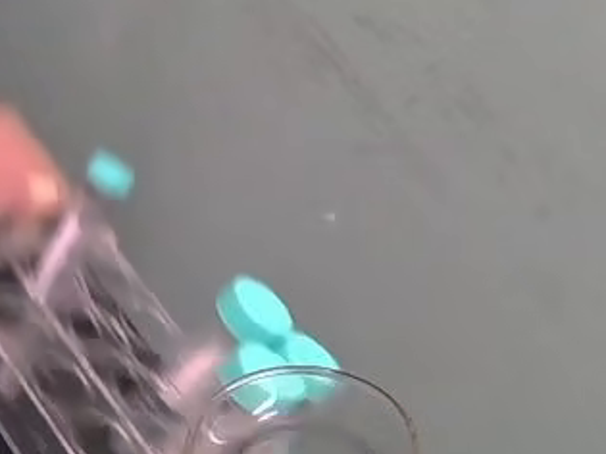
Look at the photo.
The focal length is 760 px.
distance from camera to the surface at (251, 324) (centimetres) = 32.3
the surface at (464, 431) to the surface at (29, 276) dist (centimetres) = 44.3
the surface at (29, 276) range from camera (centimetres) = 34.2
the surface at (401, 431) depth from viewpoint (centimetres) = 14.8
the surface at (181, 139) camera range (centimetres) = 79.2
